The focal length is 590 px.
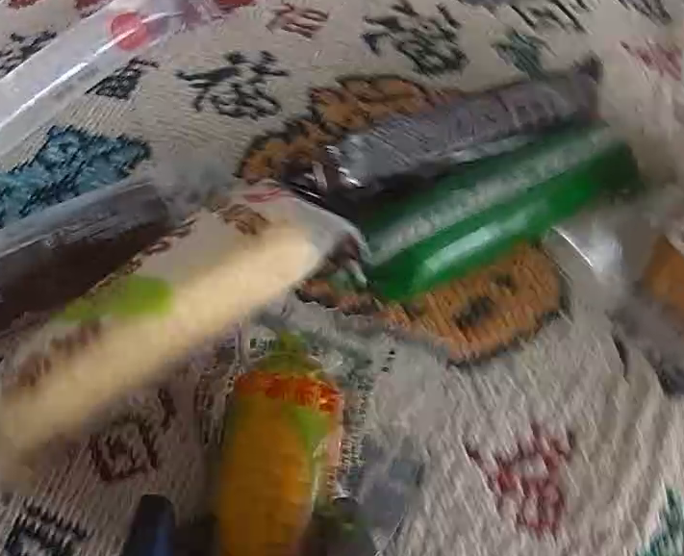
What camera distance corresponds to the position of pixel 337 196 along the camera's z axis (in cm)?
14.1

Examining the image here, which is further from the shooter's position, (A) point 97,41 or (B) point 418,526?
(A) point 97,41

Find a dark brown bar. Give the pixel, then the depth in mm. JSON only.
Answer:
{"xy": [19, 274], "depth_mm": 128}

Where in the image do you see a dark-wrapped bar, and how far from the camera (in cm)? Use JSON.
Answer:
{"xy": [462, 126], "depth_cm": 15.4}

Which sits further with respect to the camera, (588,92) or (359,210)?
(588,92)

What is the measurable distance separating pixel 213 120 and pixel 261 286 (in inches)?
2.86

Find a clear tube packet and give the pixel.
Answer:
(19, 111)

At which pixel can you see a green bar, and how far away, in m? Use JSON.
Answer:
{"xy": [500, 208], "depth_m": 0.141}

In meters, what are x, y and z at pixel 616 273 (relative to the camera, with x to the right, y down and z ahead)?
(0.081, -0.004, 0.162)

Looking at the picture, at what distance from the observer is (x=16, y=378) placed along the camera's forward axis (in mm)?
107

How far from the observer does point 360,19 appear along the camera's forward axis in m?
0.199

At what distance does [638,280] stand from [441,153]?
7.0cm

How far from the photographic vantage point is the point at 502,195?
0.466 feet

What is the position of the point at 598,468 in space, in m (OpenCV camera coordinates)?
(0.067, 0.046, 0.137)

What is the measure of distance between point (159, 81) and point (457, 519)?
154 millimetres

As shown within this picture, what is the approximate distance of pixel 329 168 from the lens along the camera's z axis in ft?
0.467

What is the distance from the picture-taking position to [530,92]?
0.531ft

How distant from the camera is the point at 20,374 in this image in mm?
107

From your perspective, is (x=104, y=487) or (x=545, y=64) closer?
(x=104, y=487)

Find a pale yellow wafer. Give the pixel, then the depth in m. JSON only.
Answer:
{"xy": [144, 323], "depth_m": 0.113}

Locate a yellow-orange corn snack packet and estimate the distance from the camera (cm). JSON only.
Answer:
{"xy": [275, 459], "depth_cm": 11.1}

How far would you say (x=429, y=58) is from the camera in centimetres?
19.3

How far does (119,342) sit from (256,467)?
0.120ft
